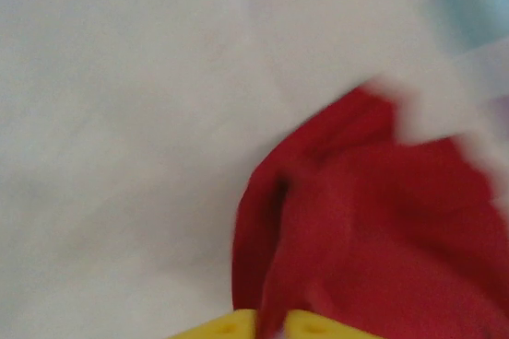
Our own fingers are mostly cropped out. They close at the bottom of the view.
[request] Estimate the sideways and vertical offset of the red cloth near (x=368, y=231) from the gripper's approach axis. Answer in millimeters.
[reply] Go 89 millimeters to the right and 100 millimeters down.
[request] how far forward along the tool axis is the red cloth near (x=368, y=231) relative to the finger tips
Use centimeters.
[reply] 20.5 centimeters forward.
